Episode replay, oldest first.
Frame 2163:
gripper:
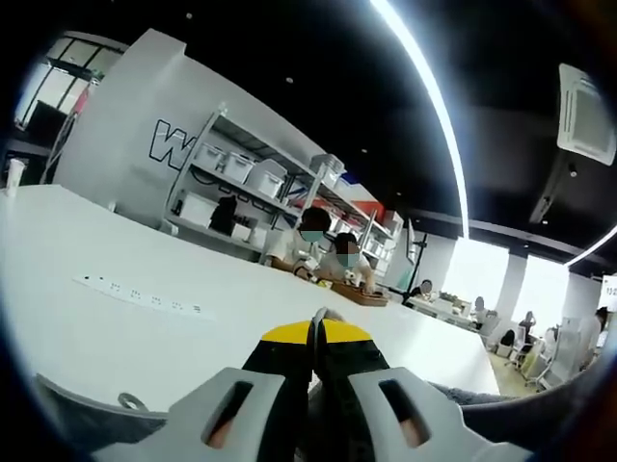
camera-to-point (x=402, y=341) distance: 0.56 metres
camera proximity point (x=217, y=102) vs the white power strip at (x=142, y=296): The white power strip at (x=142, y=296)
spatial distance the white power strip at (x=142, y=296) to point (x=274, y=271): 0.82 metres
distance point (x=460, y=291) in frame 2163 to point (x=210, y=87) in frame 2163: 6.68 metres
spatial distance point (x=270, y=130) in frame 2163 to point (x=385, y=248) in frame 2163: 3.49 metres
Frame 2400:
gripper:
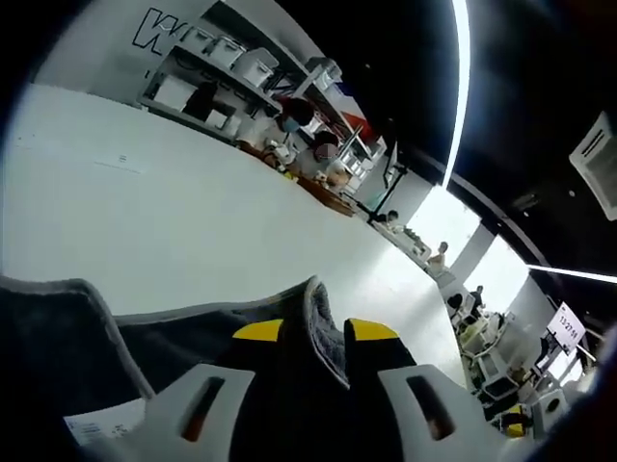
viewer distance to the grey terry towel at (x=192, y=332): 0.10 metres
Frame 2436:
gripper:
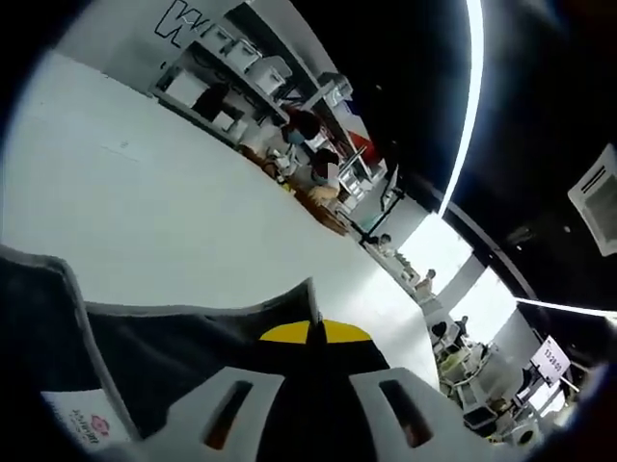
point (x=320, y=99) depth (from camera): 2.25 metres
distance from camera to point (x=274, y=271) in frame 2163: 1.06 metres
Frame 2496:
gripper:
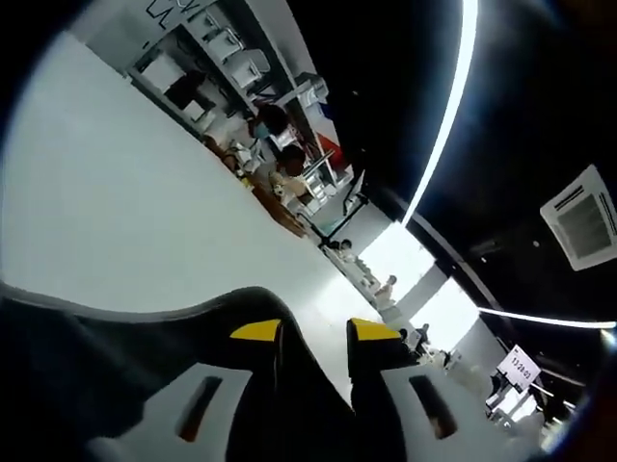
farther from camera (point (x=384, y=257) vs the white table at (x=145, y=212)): Point (x=384, y=257)
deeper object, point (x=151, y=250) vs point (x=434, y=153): Point (x=434, y=153)
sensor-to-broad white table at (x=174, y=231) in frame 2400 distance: 0.17 metres
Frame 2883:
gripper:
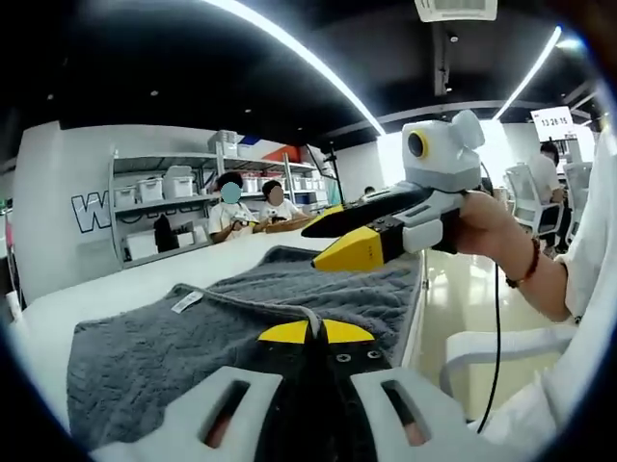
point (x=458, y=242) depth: 0.17 metres
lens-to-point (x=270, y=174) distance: 3.93 metres
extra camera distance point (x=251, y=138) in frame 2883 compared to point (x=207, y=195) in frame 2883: 1.46 metres
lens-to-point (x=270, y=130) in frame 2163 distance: 2.65 metres
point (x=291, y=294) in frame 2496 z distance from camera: 0.36 metres
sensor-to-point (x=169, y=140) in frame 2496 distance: 0.39 metres
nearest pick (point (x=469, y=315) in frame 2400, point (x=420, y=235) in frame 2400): Point (x=469, y=315) in frame 2400
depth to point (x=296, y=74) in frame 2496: 2.38 metres
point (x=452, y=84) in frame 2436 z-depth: 1.46 metres
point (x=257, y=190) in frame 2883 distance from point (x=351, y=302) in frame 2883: 3.18 metres
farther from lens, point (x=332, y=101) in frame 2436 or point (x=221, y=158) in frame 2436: Point (x=332, y=101) in frame 2436
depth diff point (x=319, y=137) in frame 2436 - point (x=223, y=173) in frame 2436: 2.29 metres
